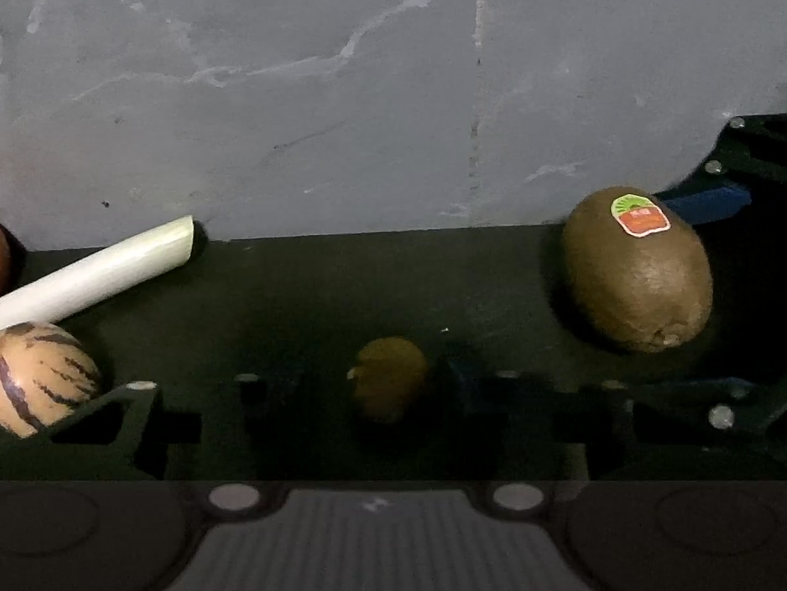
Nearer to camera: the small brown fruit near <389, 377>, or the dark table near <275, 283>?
The small brown fruit.

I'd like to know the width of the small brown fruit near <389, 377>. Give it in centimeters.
About 2.4cm.

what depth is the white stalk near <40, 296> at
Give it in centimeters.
About 17.7cm.

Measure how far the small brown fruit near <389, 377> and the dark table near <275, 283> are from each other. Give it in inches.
About 3.0in.

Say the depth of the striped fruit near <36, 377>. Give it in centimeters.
About 13.5cm.

